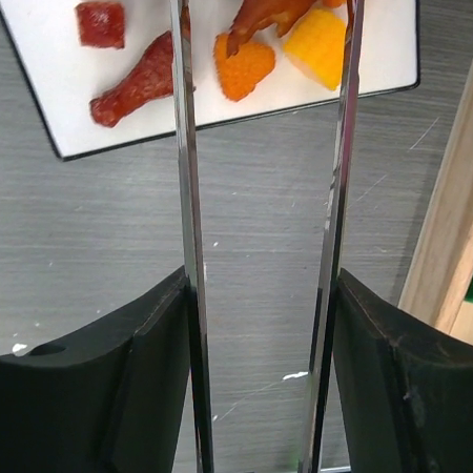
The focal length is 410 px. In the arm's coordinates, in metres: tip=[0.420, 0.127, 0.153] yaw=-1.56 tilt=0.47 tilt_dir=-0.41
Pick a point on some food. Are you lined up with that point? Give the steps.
Food: pixel (245, 65)
Where the gripper would land: (223, 163)
Offset right in the picture ≈ 0.012 m
Offset up in the picture ≈ 0.062 m
Picture right, in the arm's axes = (cos(yaw), sin(yaw)) = (cos(-1.56), sin(-1.56)) = (0.011, -1.000)
Picture up, in the arm's axes = (-sin(yaw), cos(yaw)) = (1.000, 0.011)
Move = offset right * picture right + offset up * picture up = 0.012 * (0.011, -1.000) + 0.062 * (1.000, 0.011) = (0.062, -0.011) m
Target = tip + move = (0.420, 0.127) + (0.062, -0.011) = (0.482, 0.116) m
Length of the move = sqrt(0.062^2 + (-0.011)^2) = 0.063 m
Lined up (within 0.02 m)? 0.063 >= 0.02, so no
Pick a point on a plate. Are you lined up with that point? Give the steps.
Plate: pixel (43, 53)
Where the gripper would land: (223, 163)
Offset right in the picture ≈ -0.089 m
Offset up in the picture ≈ 0.069 m
Picture right, in the arm's axes = (cos(yaw), sin(yaw)) = (cos(-1.56), sin(-1.56)) = (0.011, -1.000)
Picture up, in the arm's axes = (-sin(yaw), cos(yaw)) = (1.000, 0.011)
Move = offset right * picture right + offset up * picture up = -0.089 * (0.011, -1.000) + 0.069 * (1.000, 0.011) = (0.068, 0.090) m
Target = tip + move = (0.420, 0.127) + (0.068, 0.090) = (0.488, 0.217) m
Length of the move = sqrt(0.068^2 + 0.090^2) = 0.113 m
Lined up (within 0.02 m)? 0.113 >= 0.02, so no
